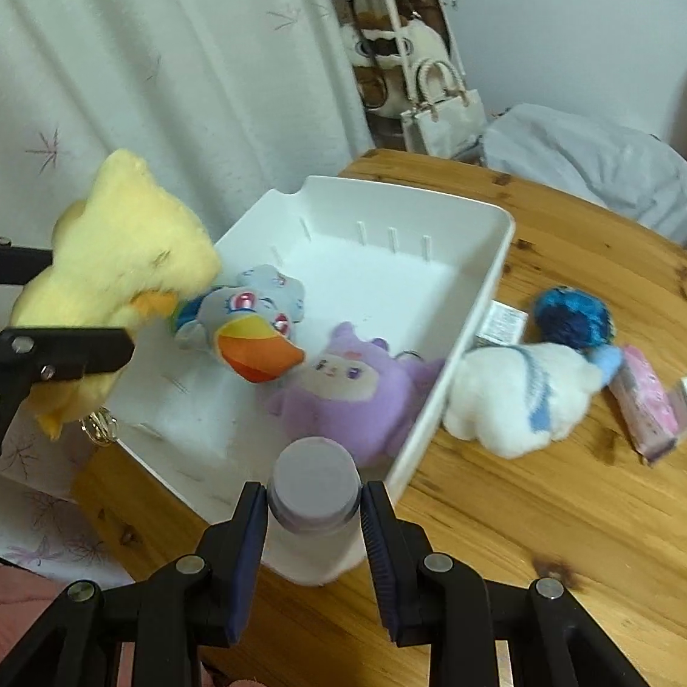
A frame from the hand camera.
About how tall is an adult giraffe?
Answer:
Around 5 metres.
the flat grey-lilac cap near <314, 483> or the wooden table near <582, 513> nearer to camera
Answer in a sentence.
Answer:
Of the flat grey-lilac cap near <314, 483> and the wooden table near <582, 513>, the shallower in depth is the flat grey-lilac cap.
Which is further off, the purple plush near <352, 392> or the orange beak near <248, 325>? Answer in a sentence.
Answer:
Comparing the orange beak near <248, 325> and the purple plush near <352, 392>, the more distant object is the orange beak.
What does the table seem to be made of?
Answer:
It seems to be made of wood, with visible grain and knots.
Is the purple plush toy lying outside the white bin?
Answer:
No, it's inside.
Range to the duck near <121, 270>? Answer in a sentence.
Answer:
The range from the camera to the duck near <121, 270> is 12.1 cm.
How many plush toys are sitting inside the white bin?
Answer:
There are two plush toys in the bin.
